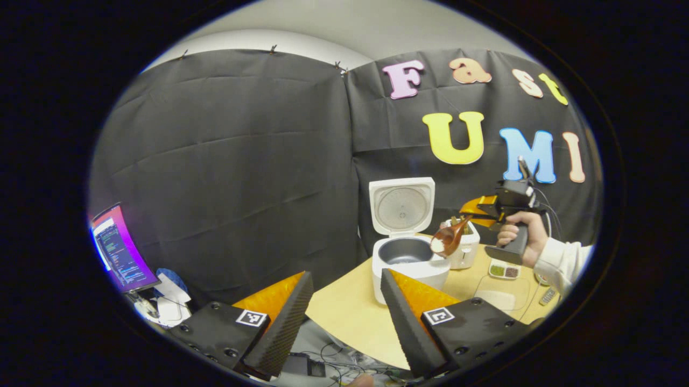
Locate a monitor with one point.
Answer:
(115, 247)

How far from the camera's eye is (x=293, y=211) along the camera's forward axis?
920 mm

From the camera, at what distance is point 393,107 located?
0.951 meters

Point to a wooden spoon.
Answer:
[447,239]

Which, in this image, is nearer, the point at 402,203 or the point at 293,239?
the point at 402,203

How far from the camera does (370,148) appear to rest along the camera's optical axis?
1.131 metres

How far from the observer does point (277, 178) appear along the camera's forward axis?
2.761 feet

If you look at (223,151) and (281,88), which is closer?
(223,151)

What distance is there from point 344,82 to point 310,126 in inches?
24.88

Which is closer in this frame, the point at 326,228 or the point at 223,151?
the point at 223,151

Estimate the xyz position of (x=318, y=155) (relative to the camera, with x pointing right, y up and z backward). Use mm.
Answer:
(-159, 285, -1012)

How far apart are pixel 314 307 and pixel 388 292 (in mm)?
606

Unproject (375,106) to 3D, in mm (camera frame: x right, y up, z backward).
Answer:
(212, 713, -1031)

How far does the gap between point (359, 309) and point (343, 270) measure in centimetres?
74.9

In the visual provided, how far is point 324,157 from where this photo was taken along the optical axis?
1.044 m

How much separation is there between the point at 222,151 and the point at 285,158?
346mm

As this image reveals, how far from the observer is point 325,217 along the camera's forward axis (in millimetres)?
1078

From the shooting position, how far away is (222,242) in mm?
644

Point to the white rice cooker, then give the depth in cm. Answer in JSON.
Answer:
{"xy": [411, 268], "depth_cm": 46.2}

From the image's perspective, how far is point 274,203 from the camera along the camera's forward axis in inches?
33.06
